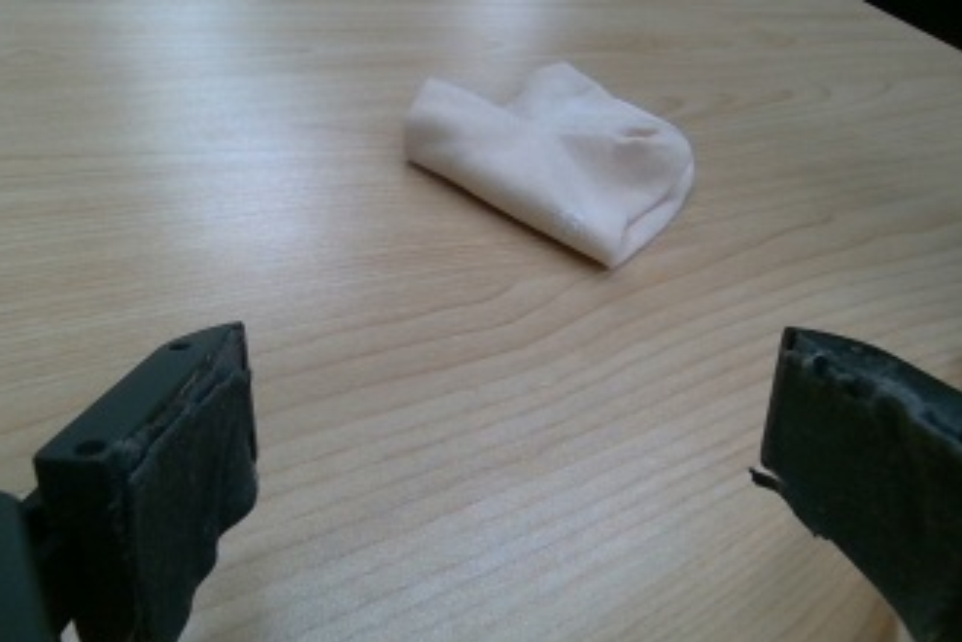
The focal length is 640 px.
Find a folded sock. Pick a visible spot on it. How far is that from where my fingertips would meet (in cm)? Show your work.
Where the fingertips would meet: pixel (500, 392), depth ~ 11.4 cm
Folded sock: pixel (558, 161), depth ~ 20.8 cm
Ahead = object depth - fingertip depth = 20.8 - 11.4 = 9.4 cm
Right of the fingertips ~ 2.7 cm
Down from the fingertips ~ -6.9 cm
Distance = sqrt(ahead**2 + right**2 + down**2) = sqrt(9.4**2 + 2.7**2 + (-6.9)**2) = 12.0 cm
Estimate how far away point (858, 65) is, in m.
0.400
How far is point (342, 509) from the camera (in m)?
0.128
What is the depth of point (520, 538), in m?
0.132
